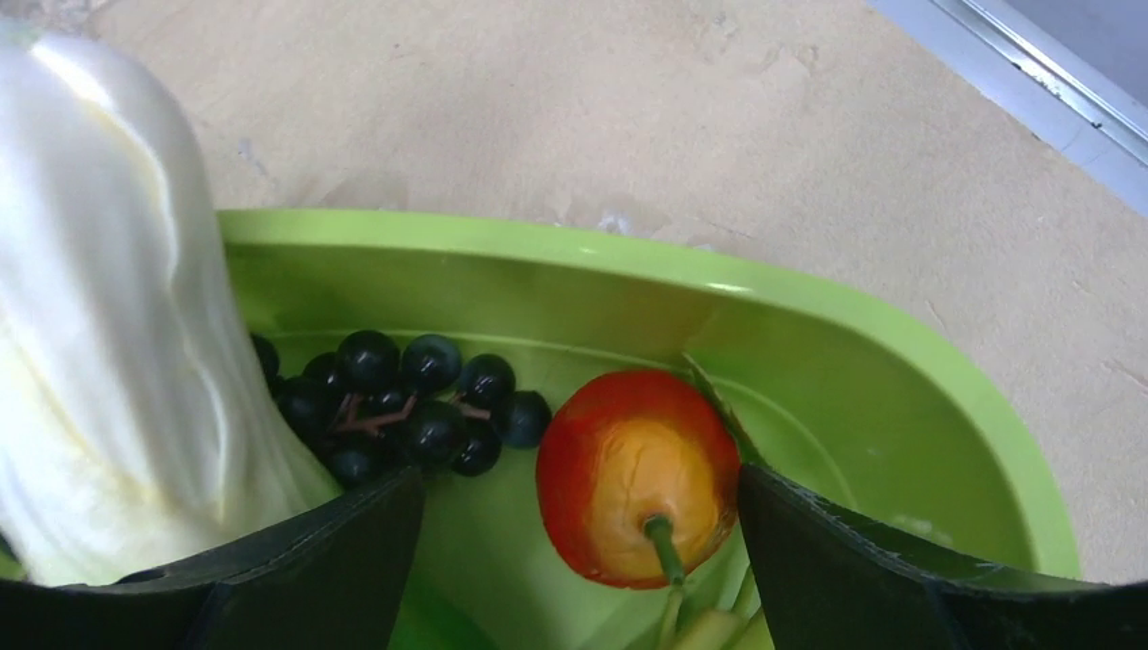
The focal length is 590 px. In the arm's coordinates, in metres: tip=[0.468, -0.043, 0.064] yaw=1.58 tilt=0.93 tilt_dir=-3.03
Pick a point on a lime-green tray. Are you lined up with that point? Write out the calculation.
Lime-green tray: at (758, 278)
Going straight down, the gripper lands at: (574, 477)
Offset right in the image ~ 0.041 m
Offset up in the image ~ 0.041 m
Image right, in the arm's axes = (cos(yaw), sin(yaw)) = (cos(1.58), sin(1.58)) = (-0.009, 1.000)
Image up, in the arm's axes = (-sin(yaw), cos(yaw)) = (-1.000, -0.009)
Move = offset right * image right + offset up * image up = 0.041 * (-0.009, 1.000) + 0.041 * (-1.000, -0.009) = (-0.041, 0.041) m
Target = tip + move = (0.468, -0.043) + (-0.041, 0.041) = (0.427, -0.002) m
Length of the move = sqrt((-0.041)**2 + 0.041**2) = 0.058 m
Lined up (within 0.02 m)? 0.058 >= 0.02, so no
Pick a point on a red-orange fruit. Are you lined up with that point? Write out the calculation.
Red-orange fruit: at (638, 474)
Going straight down, the gripper lands at: (574, 477)
Offset right in the image ~ 0.016 m
Offset up in the image ~ 0.002 m
Image right, in the arm's axes = (cos(yaw), sin(yaw)) = (cos(1.58), sin(1.58)) = (-0.009, 1.000)
Image up, in the arm's axes = (-sin(yaw), cos(yaw)) = (-1.000, -0.009)
Move = offset right * image right + offset up * image up = 0.016 * (-0.009, 1.000) + 0.002 * (-1.000, -0.009) = (-0.002, 0.016) m
Target = tip + move = (0.468, -0.043) + (-0.002, 0.016) = (0.466, -0.027) m
Length of the move = sqrt((-0.002)**2 + 0.016**2) = 0.016 m
Lined up (within 0.02 m)? 0.016 < 0.02, so yes
